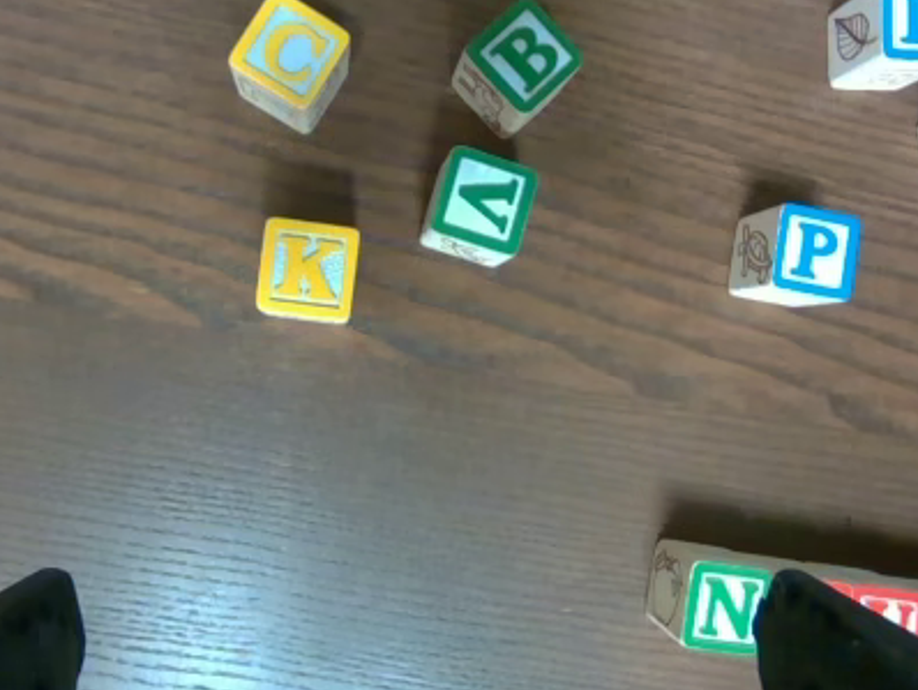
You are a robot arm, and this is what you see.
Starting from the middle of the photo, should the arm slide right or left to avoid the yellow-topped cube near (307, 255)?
Right.
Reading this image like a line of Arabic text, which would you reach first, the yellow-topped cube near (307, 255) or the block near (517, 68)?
The block.
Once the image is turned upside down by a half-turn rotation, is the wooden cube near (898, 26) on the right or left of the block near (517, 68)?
Left.
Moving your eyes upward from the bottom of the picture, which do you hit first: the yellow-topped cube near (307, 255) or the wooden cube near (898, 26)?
The yellow-topped cube.
